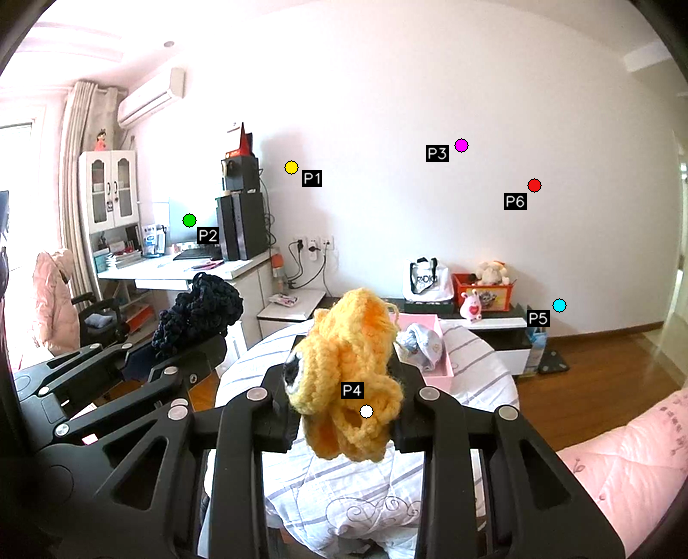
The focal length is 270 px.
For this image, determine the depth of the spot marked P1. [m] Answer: About 1.51 m.
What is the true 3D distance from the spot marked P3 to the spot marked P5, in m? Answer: 1.28 m or so.
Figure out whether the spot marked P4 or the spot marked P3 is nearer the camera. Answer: That would be the spot marked P4.
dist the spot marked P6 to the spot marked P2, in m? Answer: Approximately 2.26 m.
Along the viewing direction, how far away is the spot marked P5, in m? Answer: Close to 1.37 m.
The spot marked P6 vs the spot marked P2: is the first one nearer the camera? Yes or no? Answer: yes
